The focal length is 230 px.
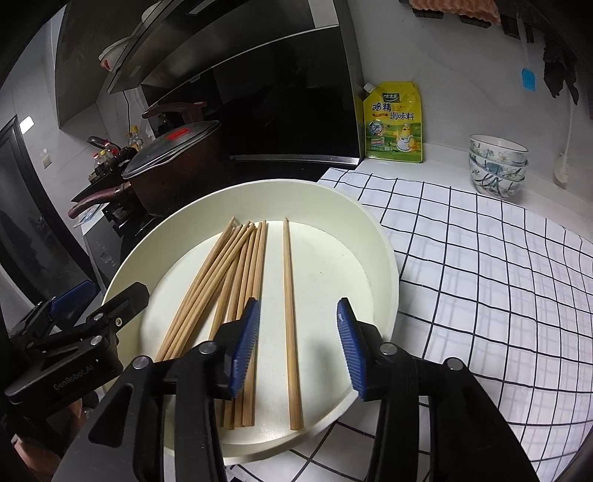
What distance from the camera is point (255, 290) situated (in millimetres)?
220

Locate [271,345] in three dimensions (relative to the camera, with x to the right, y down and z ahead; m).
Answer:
(-0.022, 0.078, 0.181)

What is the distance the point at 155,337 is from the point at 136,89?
132.7 centimetres

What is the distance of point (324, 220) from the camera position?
25.3cm

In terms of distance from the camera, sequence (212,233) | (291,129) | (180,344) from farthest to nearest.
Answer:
(291,129), (212,233), (180,344)

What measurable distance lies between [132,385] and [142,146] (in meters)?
1.176

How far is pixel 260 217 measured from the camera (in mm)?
298

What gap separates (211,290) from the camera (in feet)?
0.726

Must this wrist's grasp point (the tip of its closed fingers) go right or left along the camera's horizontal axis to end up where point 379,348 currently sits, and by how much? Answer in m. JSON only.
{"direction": "right", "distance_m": 0.029}

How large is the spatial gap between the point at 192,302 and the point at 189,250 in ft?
0.341

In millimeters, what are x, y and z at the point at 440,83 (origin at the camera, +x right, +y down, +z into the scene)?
(278, -328, 283)

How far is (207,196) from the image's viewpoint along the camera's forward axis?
10.90 inches

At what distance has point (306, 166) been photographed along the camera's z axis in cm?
47.8

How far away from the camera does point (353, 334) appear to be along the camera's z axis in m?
0.086

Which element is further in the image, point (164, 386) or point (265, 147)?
point (265, 147)

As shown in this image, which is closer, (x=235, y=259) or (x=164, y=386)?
(x=164, y=386)

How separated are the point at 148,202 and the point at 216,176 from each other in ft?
0.400

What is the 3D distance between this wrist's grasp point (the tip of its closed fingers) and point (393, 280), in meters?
0.062

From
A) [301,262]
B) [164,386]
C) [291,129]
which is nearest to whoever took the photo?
[164,386]

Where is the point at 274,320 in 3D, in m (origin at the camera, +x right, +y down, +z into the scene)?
(-0.020, 0.060, 0.197)

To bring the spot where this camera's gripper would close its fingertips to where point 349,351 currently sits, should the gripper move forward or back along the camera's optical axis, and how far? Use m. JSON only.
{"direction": "back", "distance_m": 0.042}

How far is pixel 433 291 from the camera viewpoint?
0.206m

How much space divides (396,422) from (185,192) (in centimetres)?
34.9

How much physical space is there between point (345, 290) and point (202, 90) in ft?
2.157

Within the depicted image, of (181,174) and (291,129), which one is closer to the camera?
(181,174)

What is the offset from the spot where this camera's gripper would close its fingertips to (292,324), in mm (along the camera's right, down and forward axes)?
(-5, 24, 57)

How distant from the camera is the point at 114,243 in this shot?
0.459 m
